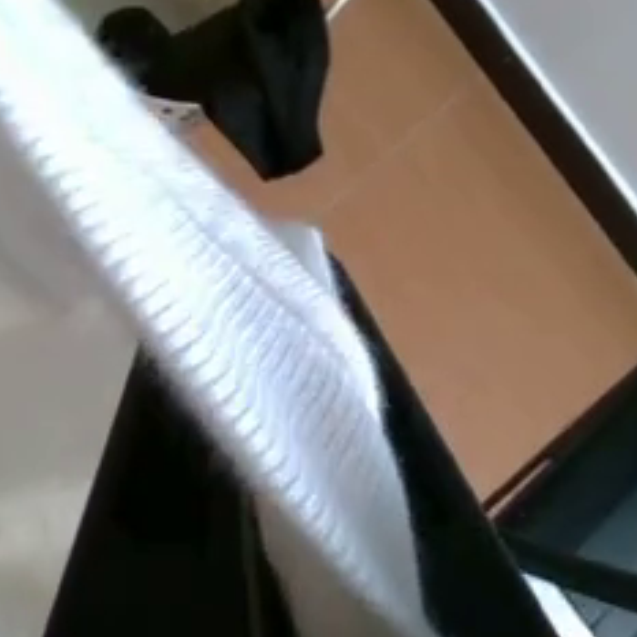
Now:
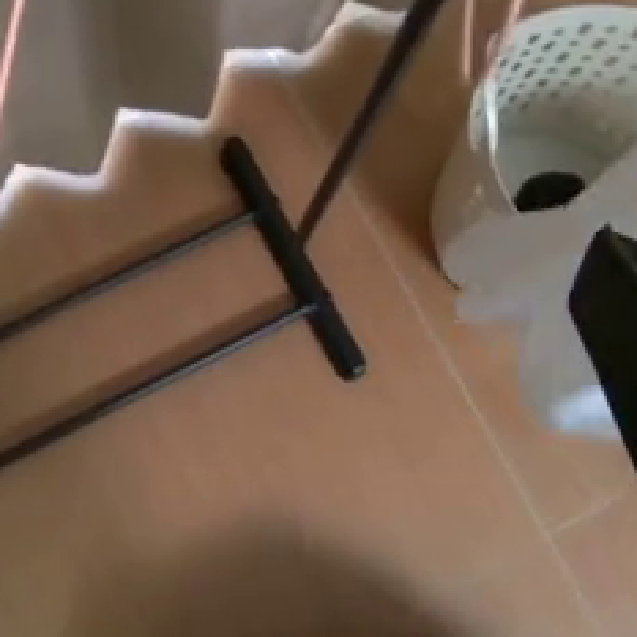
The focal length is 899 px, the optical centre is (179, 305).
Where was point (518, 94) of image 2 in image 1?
out of view
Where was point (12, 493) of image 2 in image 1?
out of view
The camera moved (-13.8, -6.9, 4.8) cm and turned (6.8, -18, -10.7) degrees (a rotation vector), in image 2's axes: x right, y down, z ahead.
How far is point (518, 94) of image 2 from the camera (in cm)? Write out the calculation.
Same point in image 1: out of view, so can't triangulate
Estimated depth ≈ 130.0 cm
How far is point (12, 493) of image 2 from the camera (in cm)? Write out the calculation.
Same point in image 1: out of view, so can't triangulate
Estimated depth ≈ 126.5 cm
